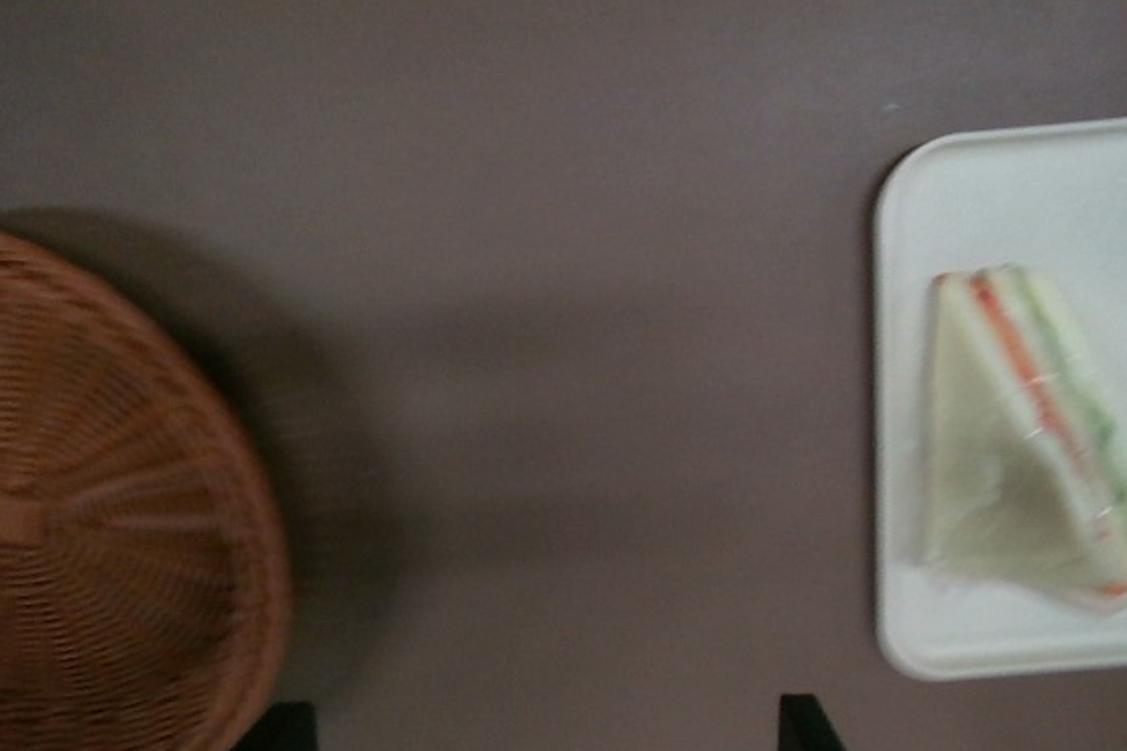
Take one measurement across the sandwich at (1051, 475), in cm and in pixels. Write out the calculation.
Real size ≈ 15.3 cm
Opposite edges: (1050, 596), (1055, 293)
Apparent size = √((1055 - 1050)² + (596 - 293)²) = 303 px
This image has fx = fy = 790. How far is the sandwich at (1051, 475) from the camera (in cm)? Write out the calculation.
Depth = focal length × real size / apparent size = 790 × 15.3 / 303 = 39.9 cm
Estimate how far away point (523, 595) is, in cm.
40.7
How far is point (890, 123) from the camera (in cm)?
33.7
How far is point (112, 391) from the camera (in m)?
0.36
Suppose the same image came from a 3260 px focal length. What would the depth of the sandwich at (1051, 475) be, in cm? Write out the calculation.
Depth = focal length × real size / apparent size = 3260 × 15.3 / 303 = 164.6 cm
